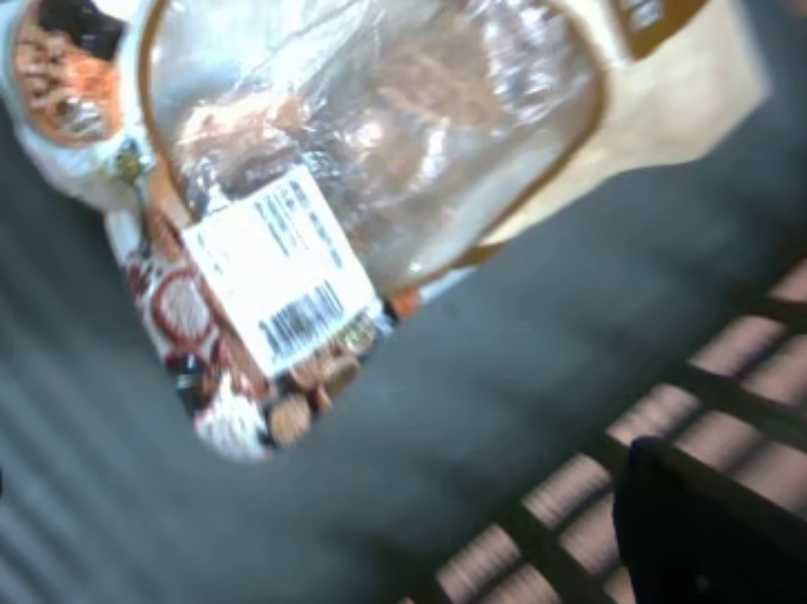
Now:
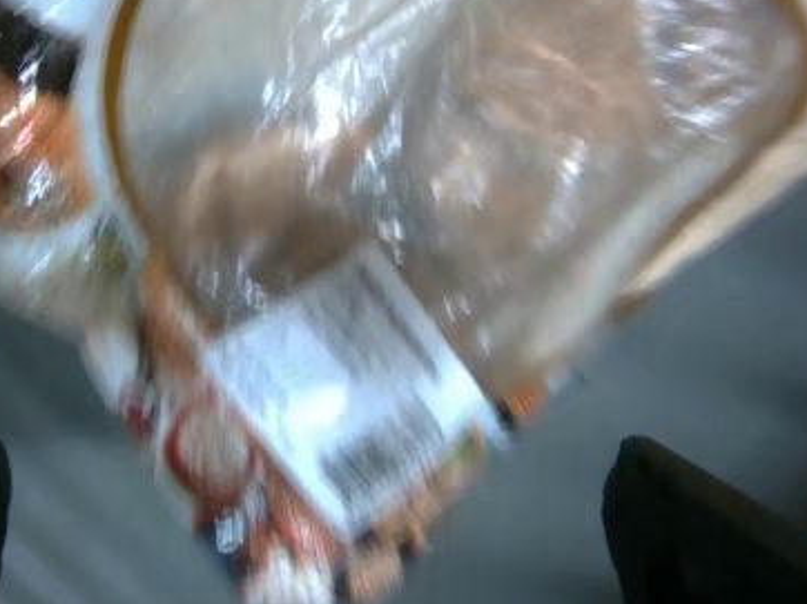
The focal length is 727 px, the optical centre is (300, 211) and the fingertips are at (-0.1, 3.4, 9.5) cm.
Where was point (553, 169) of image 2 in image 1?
[425, 135]
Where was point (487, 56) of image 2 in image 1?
[385, 56]
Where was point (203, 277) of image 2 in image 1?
[190, 181]
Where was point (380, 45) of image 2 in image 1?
[316, 40]
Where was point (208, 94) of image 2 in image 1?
[205, 65]
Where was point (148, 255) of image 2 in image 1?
[154, 167]
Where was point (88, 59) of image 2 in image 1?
[129, 35]
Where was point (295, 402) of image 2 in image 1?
[249, 267]
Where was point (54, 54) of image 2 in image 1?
[106, 31]
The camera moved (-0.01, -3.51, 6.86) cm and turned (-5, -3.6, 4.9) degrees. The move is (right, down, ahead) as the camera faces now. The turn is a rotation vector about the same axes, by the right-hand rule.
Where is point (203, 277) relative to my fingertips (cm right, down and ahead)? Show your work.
Same point in image 1: (190, 181)
Lens distortion: small
With the camera's turn undone = (190, 181) rotated by (5, 3.6, -4.9) degrees = (231, 125)
Disparity in y = 125 - 277 = -152 px
Pixels from centre = 125 - 211 = -86 px
Depth = (focal length · move down - pixels from centre · move ahead) / disparity = (727 · (-3.51) - (-86) · 6.86) / (-152) = (-2551.77 - (-589.96)) / (-152) = -1961.81 / (-152) = 12.9 cm
Right of the camera = (x - centre x) · depth / focal length = (203 - 300) · 12.9 / 727 = -1.7 cm
Down from the camera = (y - centre y) · depth / focal length = (277 - 211) · 12.9 / 727 = 1.2 cm
From the fingertips = (right, down, depth) - fingertips = (-1.7, 1.2, 12.9) - (-0.1, 3.4, 9.5) = (-1.6, -2.2, 3.4) cm
Between the fingers? no
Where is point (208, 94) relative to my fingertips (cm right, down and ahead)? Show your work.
Same point in image 1: (205, 65)
Lens distortion: small
With the camera's turn undone = (205, 65) rotated by (5, 3.6, -4.9) degrees = (235, 6)
Disparity in y = 6 - 94 = -88 px
Pixels from centre = 6 - 211 = -205 px
Depth = (focal length · move down - pixels from centre · move ahead) / disparity = (727 · (-3.51) - (-205) · 6.86) / (-88) = (-2551.77 - (-1406.3)) / (-88) = -1145.47 / (-88) = 13.0 cm
Right of the camera = (x - centre x) · depth / focal length = (208 - 300) · 13.0 / 727 = -1.6 cm
Down from the camera = (y - centre y) · depth / focal length = (94 - 211) · 13.0 / 727 = -2.1 cm
From the fingertips = (right, down, depth) - fingertips = (-1.6, -2.1, 13.0) - (-0.1, 3.4, 9.5) = (-1.5, -5.5, 3.5) cm
Between the fingers? no
